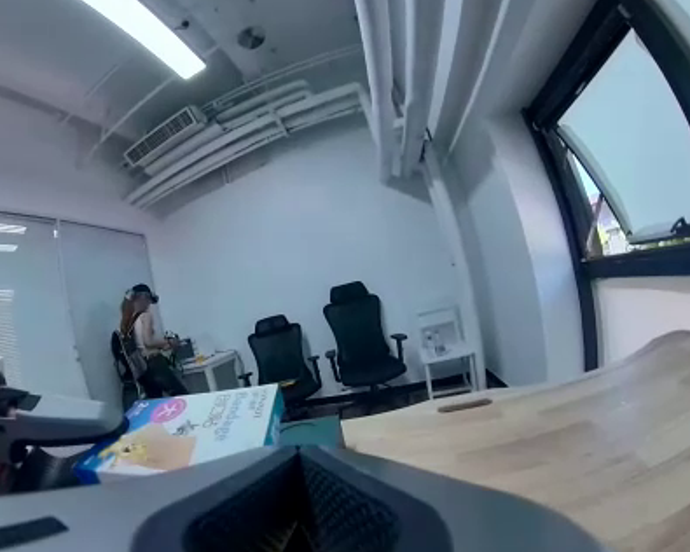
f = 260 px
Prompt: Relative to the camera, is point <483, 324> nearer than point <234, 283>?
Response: Yes.

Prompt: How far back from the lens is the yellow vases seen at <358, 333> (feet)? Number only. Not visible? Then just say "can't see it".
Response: can't see it

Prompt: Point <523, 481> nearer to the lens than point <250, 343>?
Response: Yes.

